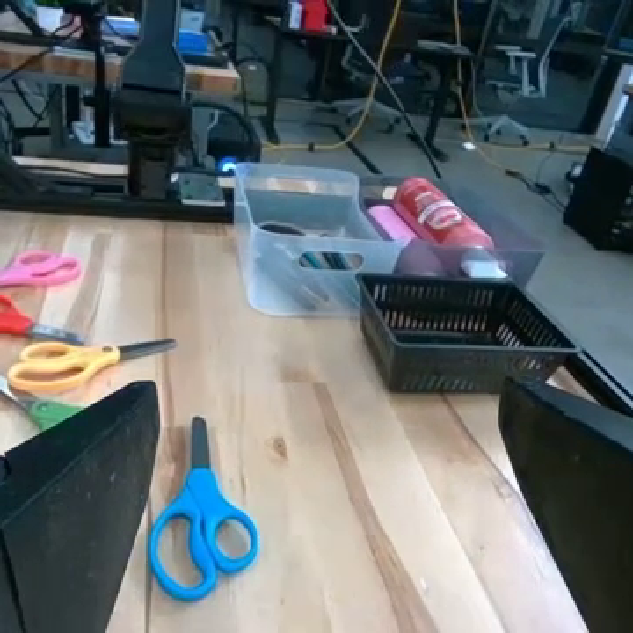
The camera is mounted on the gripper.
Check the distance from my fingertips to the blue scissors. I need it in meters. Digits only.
0.234
